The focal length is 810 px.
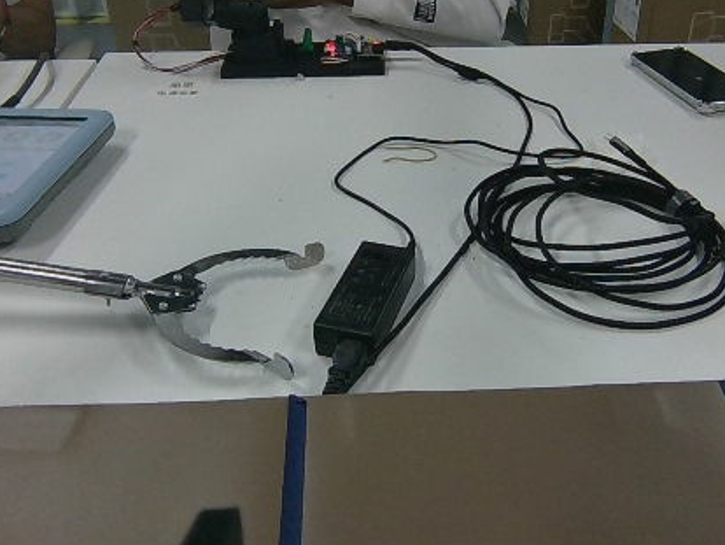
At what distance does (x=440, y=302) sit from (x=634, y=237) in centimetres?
18.7

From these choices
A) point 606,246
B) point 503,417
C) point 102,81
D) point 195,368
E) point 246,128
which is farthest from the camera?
point 102,81

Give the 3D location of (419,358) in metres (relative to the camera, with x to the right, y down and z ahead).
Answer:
(0.041, 0.061, 0.583)

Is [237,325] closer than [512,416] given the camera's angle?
No

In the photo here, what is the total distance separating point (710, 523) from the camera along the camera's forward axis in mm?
376

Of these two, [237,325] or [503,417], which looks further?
[237,325]

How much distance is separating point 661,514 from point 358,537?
14.3 centimetres

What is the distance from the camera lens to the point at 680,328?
0.596m

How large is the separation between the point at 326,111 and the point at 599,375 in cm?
47.0

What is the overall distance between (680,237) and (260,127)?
0.452 m

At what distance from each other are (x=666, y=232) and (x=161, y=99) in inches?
22.70

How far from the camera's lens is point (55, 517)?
0.400 meters

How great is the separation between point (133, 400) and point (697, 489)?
0.358m

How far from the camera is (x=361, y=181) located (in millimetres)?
779

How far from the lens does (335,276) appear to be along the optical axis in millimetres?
664

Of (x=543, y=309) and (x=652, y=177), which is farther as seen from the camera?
(x=652, y=177)

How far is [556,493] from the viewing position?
1.293 feet

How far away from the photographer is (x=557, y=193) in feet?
2.380

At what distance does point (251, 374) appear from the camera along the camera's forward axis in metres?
0.575

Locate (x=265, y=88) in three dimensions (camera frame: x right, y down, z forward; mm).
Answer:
(-113, -215, 953)

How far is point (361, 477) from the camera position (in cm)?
40.8

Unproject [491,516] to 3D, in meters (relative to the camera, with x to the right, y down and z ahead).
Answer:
(0.061, 0.115, 0.387)

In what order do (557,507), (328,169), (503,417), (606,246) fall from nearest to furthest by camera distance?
(557,507), (503,417), (606,246), (328,169)
